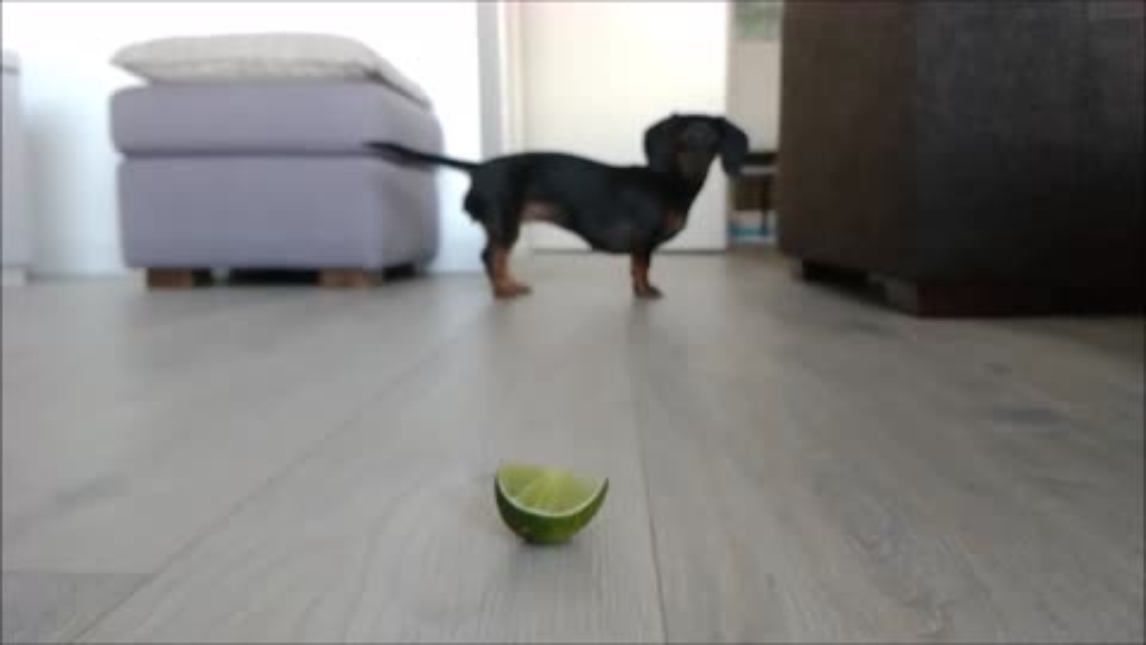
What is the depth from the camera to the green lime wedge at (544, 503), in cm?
58.3
